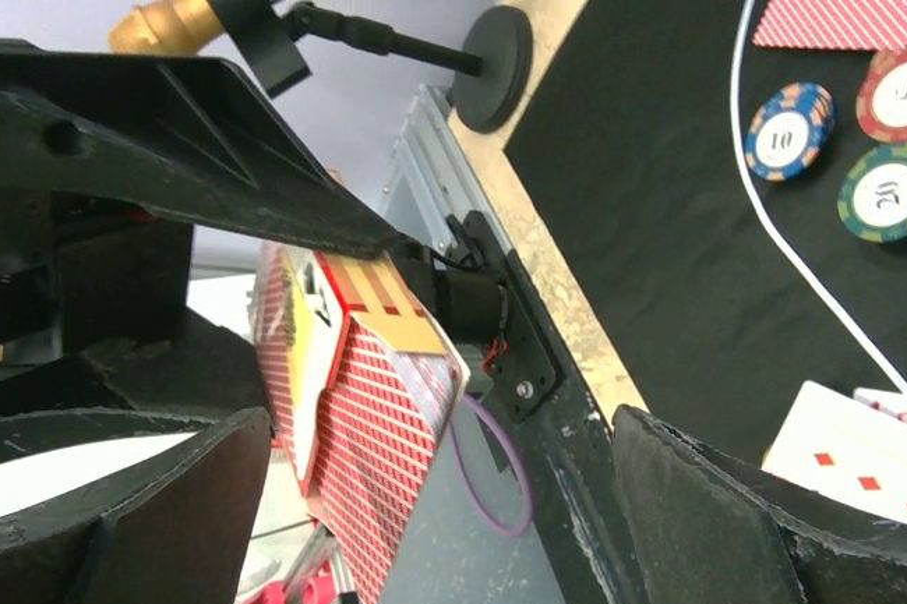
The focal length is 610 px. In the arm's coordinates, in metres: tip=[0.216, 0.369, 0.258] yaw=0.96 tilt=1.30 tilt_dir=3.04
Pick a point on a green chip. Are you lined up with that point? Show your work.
Green chip: pixel (893, 187)
Spot straight below the gripper: (434, 450)
Error right in the picture ≈ 0.019 m
Error up in the picture ≈ 0.112 m
Picture right, in the arm's axes = (cos(yaw), sin(yaw)) = (cos(0.96), sin(0.96)) = (0.574, 0.819)
Picture up, in the arm's axes = (-sin(yaw), cos(yaw)) = (-0.819, 0.574)
Move = error right × picture right + error up × picture up = 0.019 × (0.574, 0.819) + 0.112 × (-0.819, 0.574) = (-0.081, 0.080) m
Goal = tip + move = (0.216, 0.369) + (-0.081, 0.080) = (0.135, 0.449) m
Length of the move = √((-0.081)² + 0.080²) = 0.114 m
Lined up (within 0.02 m)? 0.114 ≥ 0.02, so no
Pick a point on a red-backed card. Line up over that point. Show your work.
Red-backed card: pixel (872, 35)
Spot straight below the gripper: (434, 450)
Error right in the picture ≈ 0.019 m
Error up in the picture ≈ 0.188 m
Picture right, in the arm's axes = (cos(yaw), sin(yaw)) = (cos(0.96), sin(0.96)) = (0.574, 0.819)
Picture up, in the arm's axes = (-sin(yaw), cos(yaw)) = (-0.819, 0.574)
Move = error right × picture right + error up × picture up = 0.019 × (0.574, 0.819) + 0.188 × (-0.819, 0.574) = (-0.143, 0.123) m
Goal = tip + move = (0.216, 0.369) + (-0.143, 0.123) = (0.073, 0.492) m
Length of the move = √((-0.143)² + 0.123²) = 0.189 m
Lined up already (within 0.02 m)? 0.189 ≥ 0.02, so no
